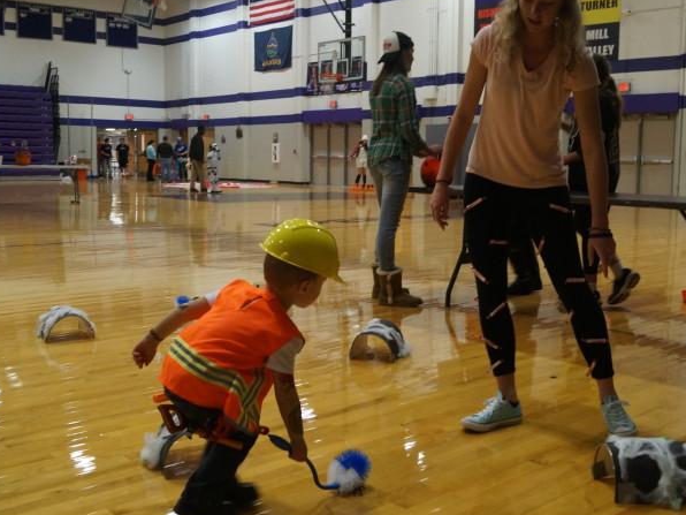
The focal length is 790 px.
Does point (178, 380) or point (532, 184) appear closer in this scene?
point (178, 380)

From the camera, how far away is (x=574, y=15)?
2430 millimetres

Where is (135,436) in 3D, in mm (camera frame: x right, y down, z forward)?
(-705, 608, 2730)

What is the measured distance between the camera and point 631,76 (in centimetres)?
1717

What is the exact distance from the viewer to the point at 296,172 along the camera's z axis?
87.6 feet

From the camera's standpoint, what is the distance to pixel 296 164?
2670 centimetres

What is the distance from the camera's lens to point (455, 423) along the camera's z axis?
9.29 feet

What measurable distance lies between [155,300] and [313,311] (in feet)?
3.60

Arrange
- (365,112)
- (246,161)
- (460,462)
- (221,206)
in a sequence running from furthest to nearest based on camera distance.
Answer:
1. (246,161)
2. (365,112)
3. (221,206)
4. (460,462)

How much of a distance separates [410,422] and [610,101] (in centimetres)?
268

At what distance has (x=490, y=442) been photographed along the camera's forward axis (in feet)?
8.62

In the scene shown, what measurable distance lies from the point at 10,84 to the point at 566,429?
98.4ft

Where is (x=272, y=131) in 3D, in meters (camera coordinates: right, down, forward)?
(-2.46, -4.40, 27.86)

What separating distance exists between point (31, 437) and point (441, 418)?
142cm

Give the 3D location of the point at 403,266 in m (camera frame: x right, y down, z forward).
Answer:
(0.54, 0.08, 6.95)

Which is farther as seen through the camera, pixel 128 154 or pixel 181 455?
pixel 128 154

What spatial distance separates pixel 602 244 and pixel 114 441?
69.7 inches

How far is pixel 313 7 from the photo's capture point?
2562 centimetres

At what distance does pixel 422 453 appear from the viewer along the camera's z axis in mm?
2546

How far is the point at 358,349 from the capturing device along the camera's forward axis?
148 inches

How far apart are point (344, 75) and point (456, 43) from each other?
4.10 m

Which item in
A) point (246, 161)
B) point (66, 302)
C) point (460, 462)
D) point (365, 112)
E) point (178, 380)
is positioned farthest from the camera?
point (246, 161)

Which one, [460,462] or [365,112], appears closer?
[460,462]
